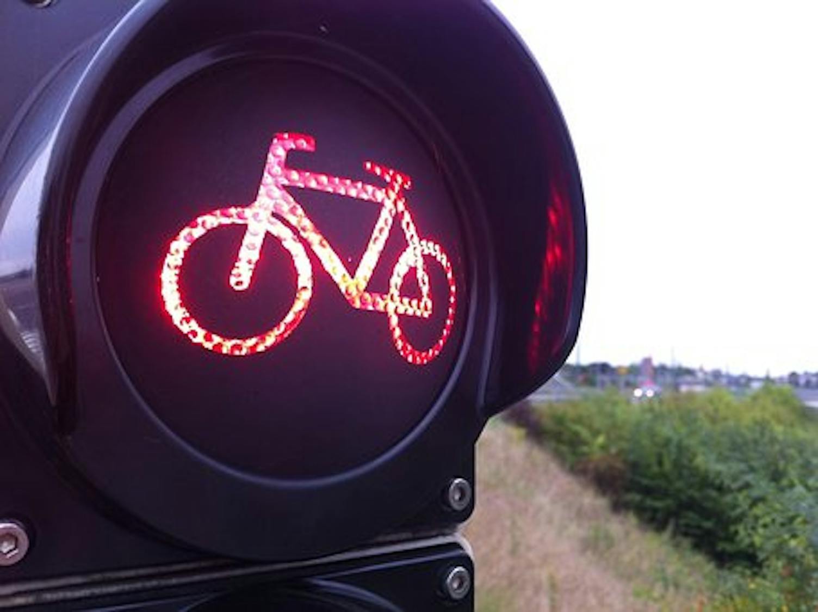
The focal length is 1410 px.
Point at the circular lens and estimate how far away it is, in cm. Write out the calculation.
Location: (282, 266)
Edges: (229, 63), (334, 472)
Apparent size = √((334 - 229)² + (472 - 63)²) = 422 px
Actual size ≈ 10.3 cm
Depth = focal length · actual size / apparent size = 1410 · 10.3 / 422 = 34.4 cm
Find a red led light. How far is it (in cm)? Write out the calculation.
Location: (320, 246)
Edges: (168, 249), (450, 261)
Apparent size = √((450 - 168)² + (261 - 249)²) = 282 px
Actual size ≈ 6.9 cm
Depth = focal length · actual size / apparent size = 1410 · 6.9 / 282 = 34.5 cm
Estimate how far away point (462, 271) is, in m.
0.387
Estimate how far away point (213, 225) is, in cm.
33.0
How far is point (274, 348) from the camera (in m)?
0.340
